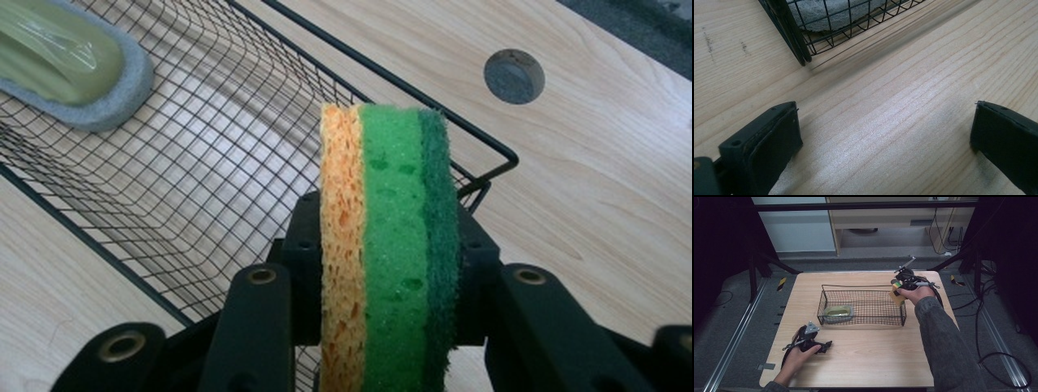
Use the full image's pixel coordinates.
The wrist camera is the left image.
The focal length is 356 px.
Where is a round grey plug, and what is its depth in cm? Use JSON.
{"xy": [513, 76], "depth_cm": 29.9}
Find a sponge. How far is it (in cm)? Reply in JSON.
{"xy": [392, 189], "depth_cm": 7.3}
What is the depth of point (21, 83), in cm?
24.2
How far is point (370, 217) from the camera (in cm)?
7.2
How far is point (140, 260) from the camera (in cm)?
24.4
